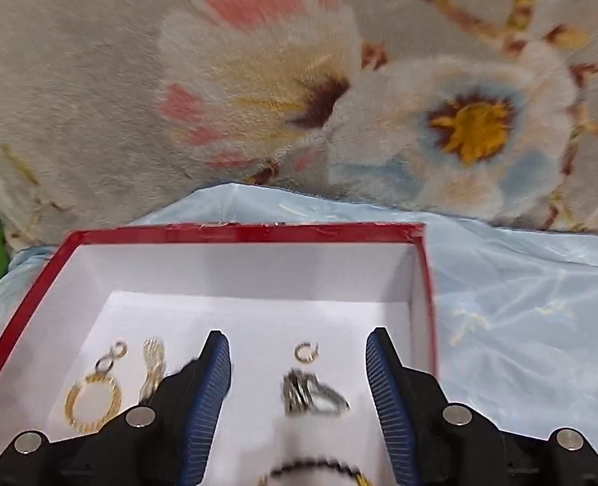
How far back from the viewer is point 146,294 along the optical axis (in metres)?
0.388

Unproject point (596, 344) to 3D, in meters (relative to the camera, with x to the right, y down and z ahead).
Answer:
(0.250, 0.084, 0.251)

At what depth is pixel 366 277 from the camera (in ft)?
1.031

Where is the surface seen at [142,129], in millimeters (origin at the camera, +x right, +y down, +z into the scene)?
(-144, -105, 330)

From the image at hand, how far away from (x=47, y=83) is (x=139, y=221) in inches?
7.12

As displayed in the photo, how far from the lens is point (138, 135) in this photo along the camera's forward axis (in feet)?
1.105

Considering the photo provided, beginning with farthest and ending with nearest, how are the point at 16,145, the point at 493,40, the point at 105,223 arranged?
1. the point at 105,223
2. the point at 16,145
3. the point at 493,40

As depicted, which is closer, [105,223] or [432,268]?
[432,268]

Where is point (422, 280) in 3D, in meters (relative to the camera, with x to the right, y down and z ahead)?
(0.081, 0.024, 0.248)

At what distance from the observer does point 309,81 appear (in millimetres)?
272

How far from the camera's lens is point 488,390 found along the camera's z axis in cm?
26.2

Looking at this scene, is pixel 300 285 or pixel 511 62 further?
pixel 300 285

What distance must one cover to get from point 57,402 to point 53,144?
0.263 meters

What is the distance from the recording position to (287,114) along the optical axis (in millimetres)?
298

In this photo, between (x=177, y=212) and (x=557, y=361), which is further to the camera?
(x=177, y=212)

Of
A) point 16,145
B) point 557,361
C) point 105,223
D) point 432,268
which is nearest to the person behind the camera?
point 557,361

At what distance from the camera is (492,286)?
30.1 cm

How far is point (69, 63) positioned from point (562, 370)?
1.609 feet

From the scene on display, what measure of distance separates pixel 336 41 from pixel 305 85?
0.143 feet

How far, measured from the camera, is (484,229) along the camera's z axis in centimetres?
33.2

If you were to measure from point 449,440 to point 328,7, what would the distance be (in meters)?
0.251

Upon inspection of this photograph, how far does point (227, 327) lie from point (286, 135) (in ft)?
0.578

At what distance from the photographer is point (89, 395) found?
30.2cm
